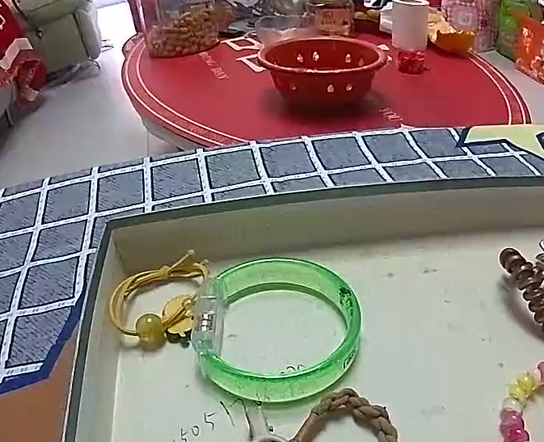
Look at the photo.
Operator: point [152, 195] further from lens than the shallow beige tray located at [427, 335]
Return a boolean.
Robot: true
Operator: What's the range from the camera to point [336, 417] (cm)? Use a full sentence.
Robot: Point [336, 417] is at a depth of 18 cm.
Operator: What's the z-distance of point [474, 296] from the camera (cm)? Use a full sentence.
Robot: Point [474, 296] appears at a camera distance of 23 cm.
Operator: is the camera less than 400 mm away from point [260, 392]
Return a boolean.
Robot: true
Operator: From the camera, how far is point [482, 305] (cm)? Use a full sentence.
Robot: The camera is separated from point [482, 305] by 23 cm.
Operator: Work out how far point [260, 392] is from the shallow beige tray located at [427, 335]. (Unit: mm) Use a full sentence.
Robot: Point [260, 392] and the shallow beige tray located at [427, 335] are 82 mm apart.
